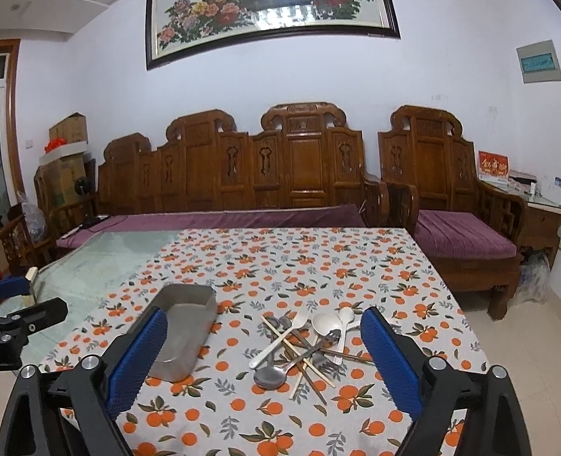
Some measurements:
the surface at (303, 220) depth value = 1290 mm.
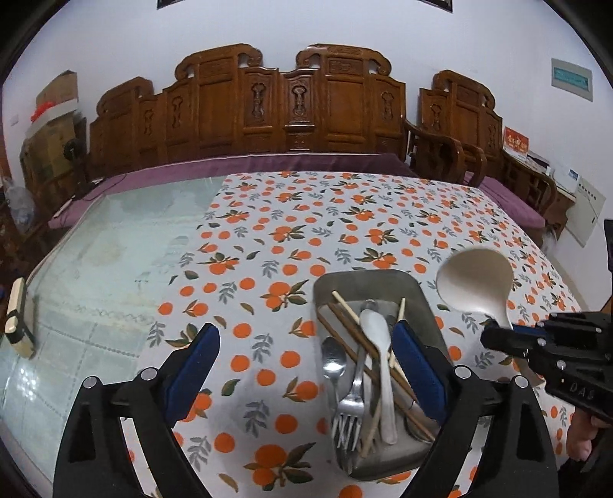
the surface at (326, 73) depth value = 960 mm.
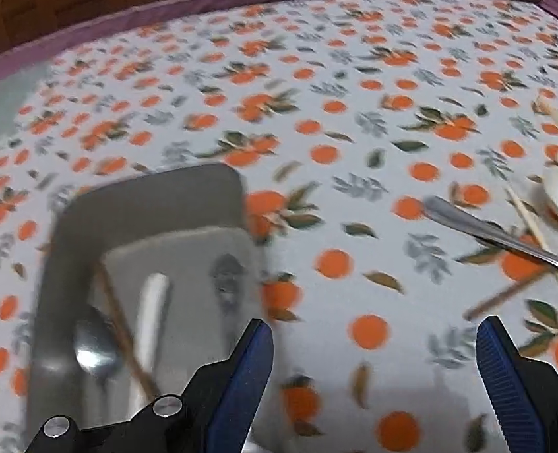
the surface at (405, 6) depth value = 529 mm.
